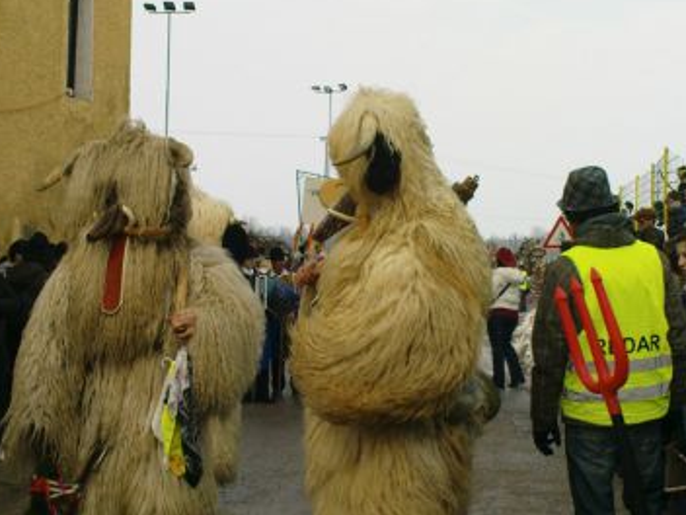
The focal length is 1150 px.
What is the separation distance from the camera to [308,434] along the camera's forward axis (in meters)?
4.48

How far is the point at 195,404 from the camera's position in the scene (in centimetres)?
482

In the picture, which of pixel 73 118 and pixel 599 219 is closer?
pixel 599 219

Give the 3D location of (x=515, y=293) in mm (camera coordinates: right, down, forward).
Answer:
(2287, 482, 15357)

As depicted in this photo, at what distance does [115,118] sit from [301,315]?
10.7 m

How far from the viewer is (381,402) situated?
158 inches

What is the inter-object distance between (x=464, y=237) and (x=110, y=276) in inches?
58.9

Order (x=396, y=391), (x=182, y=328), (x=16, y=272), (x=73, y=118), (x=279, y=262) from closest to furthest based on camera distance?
1. (x=396, y=391)
2. (x=182, y=328)
3. (x=16, y=272)
4. (x=73, y=118)
5. (x=279, y=262)

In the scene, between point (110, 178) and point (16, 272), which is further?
point (16, 272)

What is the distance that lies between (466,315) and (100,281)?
5.11ft

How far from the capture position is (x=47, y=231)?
12482 millimetres

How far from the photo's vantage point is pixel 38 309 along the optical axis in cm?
493

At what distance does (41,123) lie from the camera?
12.5 meters

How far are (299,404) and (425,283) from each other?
32.8 ft

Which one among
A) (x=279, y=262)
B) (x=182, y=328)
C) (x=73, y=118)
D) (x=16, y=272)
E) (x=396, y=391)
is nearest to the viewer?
(x=396, y=391)

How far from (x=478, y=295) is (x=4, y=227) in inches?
330

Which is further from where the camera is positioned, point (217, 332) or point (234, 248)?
point (234, 248)

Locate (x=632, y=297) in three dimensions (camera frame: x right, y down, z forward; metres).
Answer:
(1.18, 0.16, 4.72)

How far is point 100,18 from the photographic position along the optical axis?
14.2m

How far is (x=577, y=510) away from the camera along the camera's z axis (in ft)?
15.8

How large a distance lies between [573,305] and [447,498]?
936 millimetres

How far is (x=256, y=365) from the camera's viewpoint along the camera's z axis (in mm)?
5258

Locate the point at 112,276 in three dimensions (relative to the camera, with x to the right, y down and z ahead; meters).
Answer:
(-0.96, 0.08, 4.75)
